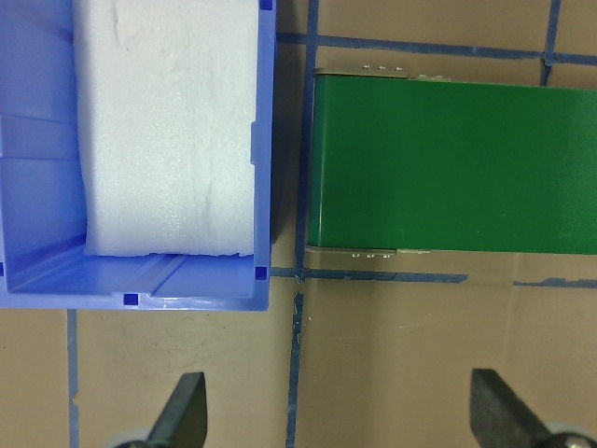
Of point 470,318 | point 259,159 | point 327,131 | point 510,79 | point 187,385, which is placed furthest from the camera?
point 470,318

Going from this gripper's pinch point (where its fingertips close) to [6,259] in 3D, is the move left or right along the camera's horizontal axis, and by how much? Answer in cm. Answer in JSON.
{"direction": "left", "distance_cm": 22.7}

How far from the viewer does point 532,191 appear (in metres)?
0.39

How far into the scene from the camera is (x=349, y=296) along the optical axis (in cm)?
47.1

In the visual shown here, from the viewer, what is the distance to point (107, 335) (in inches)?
18.29

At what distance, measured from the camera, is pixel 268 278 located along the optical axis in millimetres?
322

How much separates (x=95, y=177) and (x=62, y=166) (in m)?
0.03

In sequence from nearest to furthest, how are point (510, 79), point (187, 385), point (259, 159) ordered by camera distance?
point (187, 385) < point (259, 159) < point (510, 79)

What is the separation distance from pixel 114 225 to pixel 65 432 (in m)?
0.25

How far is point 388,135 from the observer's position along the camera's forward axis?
0.38m

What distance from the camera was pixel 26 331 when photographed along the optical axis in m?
0.46

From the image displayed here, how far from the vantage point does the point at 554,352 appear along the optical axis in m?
0.49

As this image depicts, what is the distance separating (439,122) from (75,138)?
33.4 centimetres

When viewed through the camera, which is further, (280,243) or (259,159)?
(280,243)

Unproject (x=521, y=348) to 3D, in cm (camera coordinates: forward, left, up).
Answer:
(49.0, -25.0, -13.9)

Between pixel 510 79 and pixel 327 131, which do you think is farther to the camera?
pixel 510 79

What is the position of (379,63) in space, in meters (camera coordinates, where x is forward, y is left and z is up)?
(0.439, -0.079, 0.164)

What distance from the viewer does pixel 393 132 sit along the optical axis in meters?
0.38

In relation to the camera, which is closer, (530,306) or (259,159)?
(259,159)

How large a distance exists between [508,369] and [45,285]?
18.81 inches

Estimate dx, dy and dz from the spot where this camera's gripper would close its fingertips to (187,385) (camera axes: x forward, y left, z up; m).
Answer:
(-0.025, 0.048, 0.007)

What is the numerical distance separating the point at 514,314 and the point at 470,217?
16.5cm

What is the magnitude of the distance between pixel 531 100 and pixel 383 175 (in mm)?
146

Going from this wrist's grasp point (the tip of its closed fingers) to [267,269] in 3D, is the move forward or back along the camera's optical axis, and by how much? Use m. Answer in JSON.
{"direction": "forward", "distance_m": 0.160}

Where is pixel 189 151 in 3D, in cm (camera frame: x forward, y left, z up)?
(41.1, 10.6, 7.0)

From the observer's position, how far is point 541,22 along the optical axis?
0.44 meters

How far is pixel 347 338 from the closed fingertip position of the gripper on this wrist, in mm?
327
